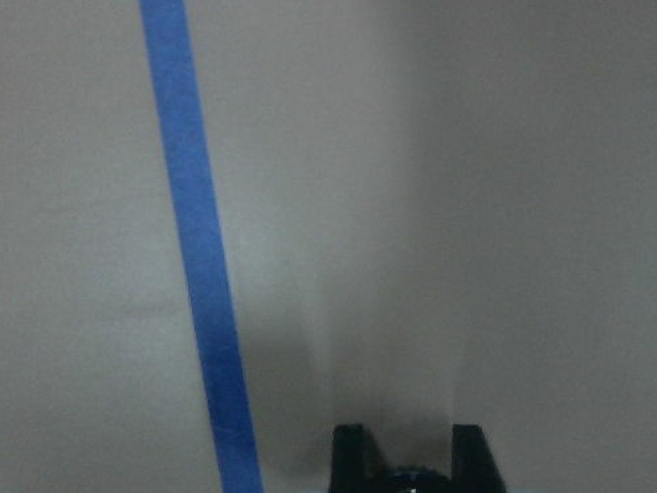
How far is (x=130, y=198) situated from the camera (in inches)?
6.16

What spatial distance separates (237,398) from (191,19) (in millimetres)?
96

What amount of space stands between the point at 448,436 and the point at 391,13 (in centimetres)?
11.2

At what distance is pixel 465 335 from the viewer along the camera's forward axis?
0.163 metres

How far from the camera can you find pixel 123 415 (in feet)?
0.545

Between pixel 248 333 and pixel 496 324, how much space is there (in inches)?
2.57

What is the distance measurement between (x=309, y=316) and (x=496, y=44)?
0.273 feet

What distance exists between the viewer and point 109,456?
0.551 feet

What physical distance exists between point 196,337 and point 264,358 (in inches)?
0.72

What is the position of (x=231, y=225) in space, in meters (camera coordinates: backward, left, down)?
(-0.158, 0.024, -0.005)

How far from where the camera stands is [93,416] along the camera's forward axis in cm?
16.6

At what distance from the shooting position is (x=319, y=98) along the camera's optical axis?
6.01 inches

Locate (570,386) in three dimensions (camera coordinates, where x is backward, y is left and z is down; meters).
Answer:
(-0.166, -0.066, 0.038)

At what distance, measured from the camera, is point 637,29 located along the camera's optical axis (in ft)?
0.493

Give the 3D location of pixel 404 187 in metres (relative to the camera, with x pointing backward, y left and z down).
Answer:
(-0.156, -0.019, -0.015)

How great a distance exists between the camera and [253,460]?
16.9 cm

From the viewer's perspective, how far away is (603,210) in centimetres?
15.8
